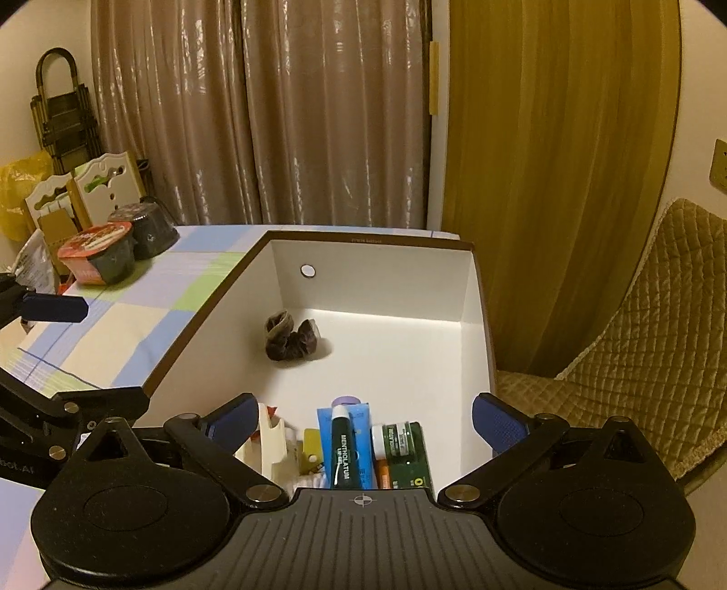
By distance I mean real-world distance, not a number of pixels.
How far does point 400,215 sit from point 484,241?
91.1cm

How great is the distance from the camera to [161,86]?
3.920ft

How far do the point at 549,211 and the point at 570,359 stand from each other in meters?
0.462

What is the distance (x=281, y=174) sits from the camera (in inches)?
59.64

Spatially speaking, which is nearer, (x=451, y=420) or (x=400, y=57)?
(x=451, y=420)

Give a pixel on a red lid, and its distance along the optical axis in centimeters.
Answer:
[92, 239], 50.6 centimeters

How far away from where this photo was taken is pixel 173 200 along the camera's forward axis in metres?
1.607

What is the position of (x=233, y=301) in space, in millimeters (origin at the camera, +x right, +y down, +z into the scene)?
(-130, -12, 330)

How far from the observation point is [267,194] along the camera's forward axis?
1542 millimetres

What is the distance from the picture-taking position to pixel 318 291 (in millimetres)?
435

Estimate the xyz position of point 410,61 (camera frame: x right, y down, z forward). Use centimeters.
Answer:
(19.2, -98.7, 105.5)

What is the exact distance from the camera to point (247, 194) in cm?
152.6

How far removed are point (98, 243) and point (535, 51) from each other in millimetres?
868

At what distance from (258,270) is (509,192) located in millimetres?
488

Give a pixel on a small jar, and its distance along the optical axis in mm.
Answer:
(402, 446), 268 mm

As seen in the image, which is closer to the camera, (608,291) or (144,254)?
(144,254)

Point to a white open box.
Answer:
[477,317]

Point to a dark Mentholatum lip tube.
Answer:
[341,446]

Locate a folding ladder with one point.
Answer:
[63, 108]

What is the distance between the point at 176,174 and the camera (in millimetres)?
1509

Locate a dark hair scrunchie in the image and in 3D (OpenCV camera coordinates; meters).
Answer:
[291, 338], at (-0.078, 0.028, 0.371)

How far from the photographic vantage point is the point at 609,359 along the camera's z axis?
1.963 ft

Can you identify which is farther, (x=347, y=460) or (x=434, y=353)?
(x=434, y=353)
